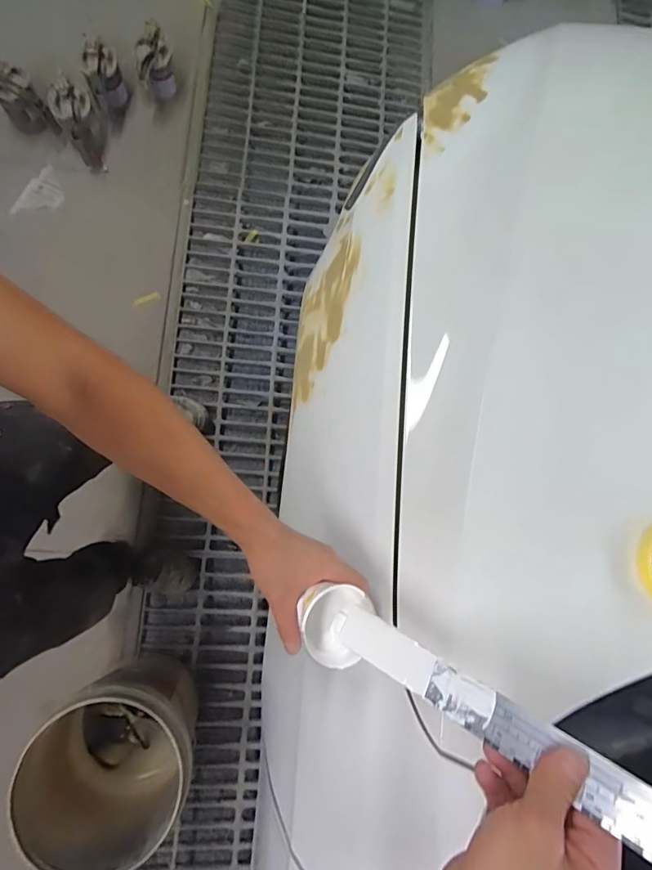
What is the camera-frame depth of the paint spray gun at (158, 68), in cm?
142.1
